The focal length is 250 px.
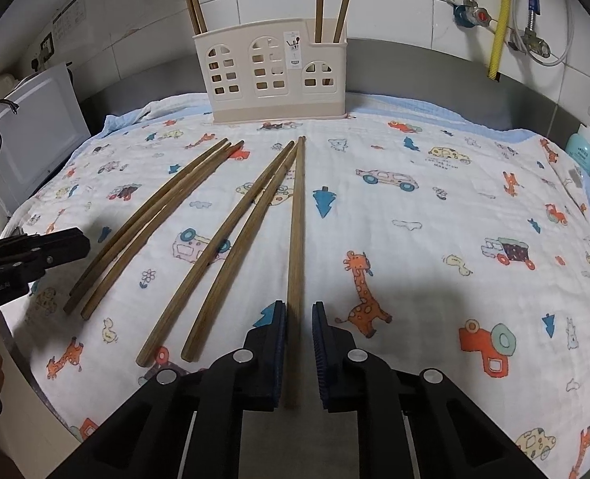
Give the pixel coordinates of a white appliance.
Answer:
(34, 134)

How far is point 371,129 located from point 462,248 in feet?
0.635

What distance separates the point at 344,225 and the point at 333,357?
106 millimetres

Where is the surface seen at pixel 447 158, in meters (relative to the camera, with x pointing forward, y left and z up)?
(0.230, -0.170, 0.092)

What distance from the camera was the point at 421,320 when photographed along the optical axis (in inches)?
4.66

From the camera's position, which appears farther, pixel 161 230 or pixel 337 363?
pixel 161 230

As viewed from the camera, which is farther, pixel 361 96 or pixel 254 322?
pixel 361 96

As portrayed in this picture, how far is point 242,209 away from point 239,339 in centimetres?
10.0

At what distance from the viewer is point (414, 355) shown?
4.18 inches

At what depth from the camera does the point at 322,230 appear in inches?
6.60

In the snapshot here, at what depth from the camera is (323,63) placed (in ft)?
0.814

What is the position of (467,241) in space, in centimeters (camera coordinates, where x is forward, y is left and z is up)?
(15.1, -12.7, -0.1)

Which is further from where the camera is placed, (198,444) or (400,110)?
(400,110)

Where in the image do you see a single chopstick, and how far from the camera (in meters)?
(296,223), 0.171 meters

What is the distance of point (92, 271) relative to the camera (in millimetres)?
157

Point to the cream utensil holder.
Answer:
[272,81]

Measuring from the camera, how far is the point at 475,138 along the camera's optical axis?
273 mm

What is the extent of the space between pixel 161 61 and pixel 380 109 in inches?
17.73

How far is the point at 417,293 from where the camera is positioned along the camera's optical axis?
0.130 meters

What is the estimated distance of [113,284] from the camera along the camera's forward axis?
148mm
